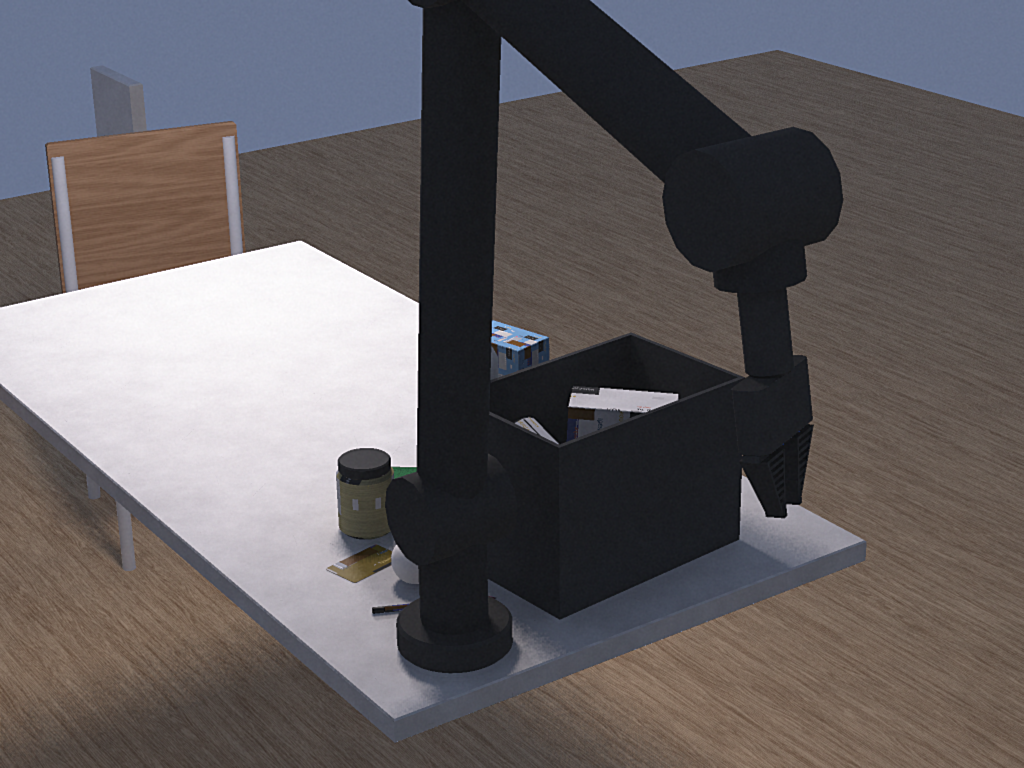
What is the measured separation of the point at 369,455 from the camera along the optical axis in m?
2.43

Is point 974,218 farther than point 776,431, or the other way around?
point 974,218

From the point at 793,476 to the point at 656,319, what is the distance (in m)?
3.86

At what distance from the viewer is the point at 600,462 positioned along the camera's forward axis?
2.21 m

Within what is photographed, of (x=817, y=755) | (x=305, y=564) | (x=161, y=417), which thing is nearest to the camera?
(x=305, y=564)

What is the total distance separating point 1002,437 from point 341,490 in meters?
2.72

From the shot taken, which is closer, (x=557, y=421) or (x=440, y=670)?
(x=440, y=670)

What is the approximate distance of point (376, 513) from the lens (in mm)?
2419

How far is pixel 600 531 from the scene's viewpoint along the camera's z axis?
88.45 inches

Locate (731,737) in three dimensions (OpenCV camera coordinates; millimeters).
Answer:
(403, 649, 3559)

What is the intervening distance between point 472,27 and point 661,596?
771mm

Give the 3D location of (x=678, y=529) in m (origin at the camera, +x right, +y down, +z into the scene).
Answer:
(0.201, 0.176, 2.338)

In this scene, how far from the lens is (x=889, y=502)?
4430 mm

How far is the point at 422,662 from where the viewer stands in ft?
7.03

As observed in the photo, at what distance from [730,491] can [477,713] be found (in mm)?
1394

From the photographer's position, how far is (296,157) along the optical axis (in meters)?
7.06

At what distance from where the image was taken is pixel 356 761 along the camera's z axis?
11.500ft
